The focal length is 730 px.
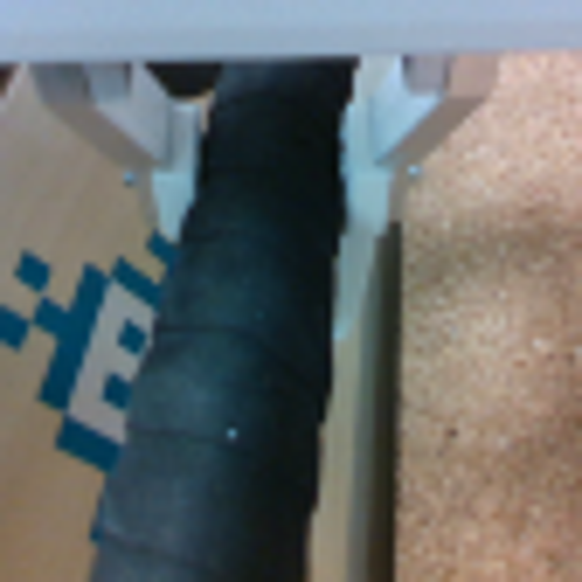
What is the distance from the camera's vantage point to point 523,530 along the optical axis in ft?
0.753

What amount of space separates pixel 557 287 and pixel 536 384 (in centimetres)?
3.9

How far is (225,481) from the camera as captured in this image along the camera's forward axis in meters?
0.115

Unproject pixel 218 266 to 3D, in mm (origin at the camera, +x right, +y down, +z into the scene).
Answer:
(-15, -5, 136)

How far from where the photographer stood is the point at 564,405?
244 mm

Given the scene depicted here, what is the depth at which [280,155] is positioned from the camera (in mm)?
150

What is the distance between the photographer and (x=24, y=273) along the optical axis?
6.20 inches

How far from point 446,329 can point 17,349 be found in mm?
176

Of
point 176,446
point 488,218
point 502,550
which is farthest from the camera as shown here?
point 488,218

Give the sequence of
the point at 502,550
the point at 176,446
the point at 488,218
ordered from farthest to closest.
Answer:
1. the point at 488,218
2. the point at 502,550
3. the point at 176,446

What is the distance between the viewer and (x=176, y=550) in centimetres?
11.1

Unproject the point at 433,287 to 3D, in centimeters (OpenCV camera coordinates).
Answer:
(5.5, -0.2, 29.9)

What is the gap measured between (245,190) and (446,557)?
0.503ft

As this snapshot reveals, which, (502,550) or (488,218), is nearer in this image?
(502,550)

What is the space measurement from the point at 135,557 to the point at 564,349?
185 millimetres

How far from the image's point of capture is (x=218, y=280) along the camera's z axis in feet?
0.439

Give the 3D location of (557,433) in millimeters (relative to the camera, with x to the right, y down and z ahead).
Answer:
(85, 46, 240)

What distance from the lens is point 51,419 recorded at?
15.5 cm

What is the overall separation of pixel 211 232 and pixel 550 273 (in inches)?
6.83

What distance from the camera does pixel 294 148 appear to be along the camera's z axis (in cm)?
15.2

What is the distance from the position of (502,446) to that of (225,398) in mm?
154

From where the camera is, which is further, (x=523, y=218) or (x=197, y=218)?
(x=523, y=218)

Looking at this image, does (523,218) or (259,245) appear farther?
(523,218)
